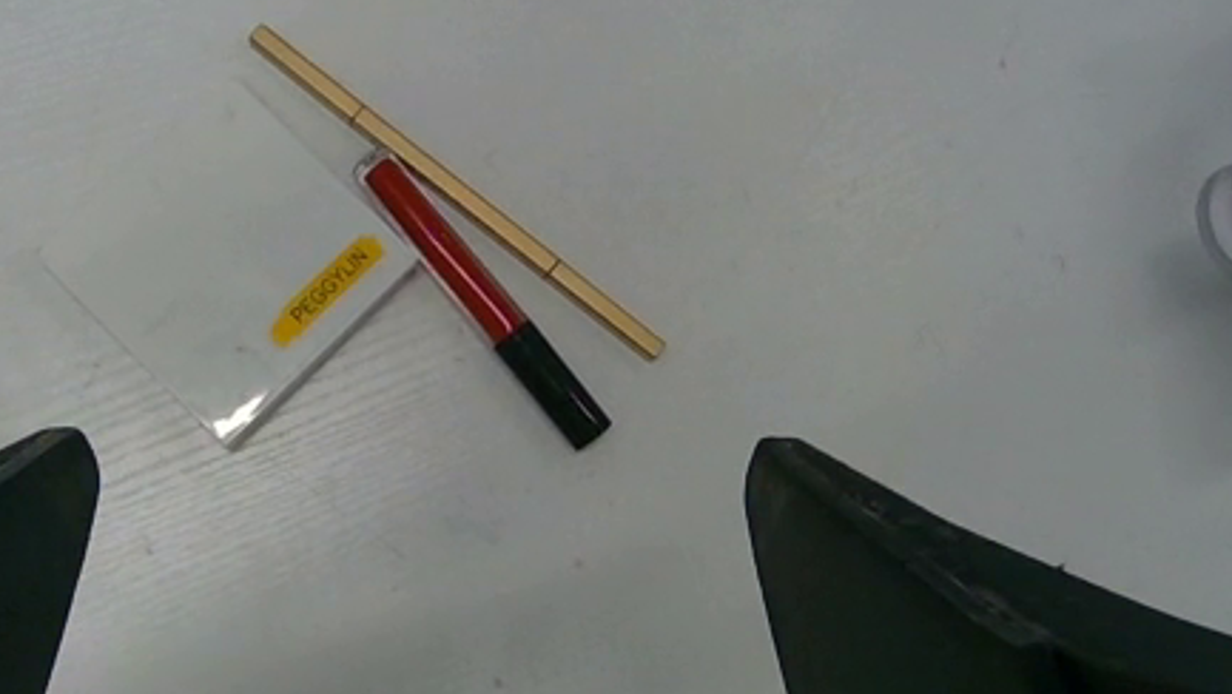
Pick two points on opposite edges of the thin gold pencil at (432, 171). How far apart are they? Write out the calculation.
True span ~ 15.0 cm
Edges: (255, 33), (660, 351)
Apparent span = sqrt((660 - 255)**2 + (351 - 33)**2) = 515 px
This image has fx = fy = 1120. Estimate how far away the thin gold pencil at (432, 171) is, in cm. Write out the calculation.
Distance from the camera = focal length * true span / apparent span = 1120 * 15.0 / 515 = 32.6 cm
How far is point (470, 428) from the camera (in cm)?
31.6
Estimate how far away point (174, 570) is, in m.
0.30
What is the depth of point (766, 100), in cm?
34.5
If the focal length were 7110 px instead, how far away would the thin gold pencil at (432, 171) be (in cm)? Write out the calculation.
Distance from the camera = focal length * true span / apparent span = 7110 * 15.0 / 515 = 207.1 cm
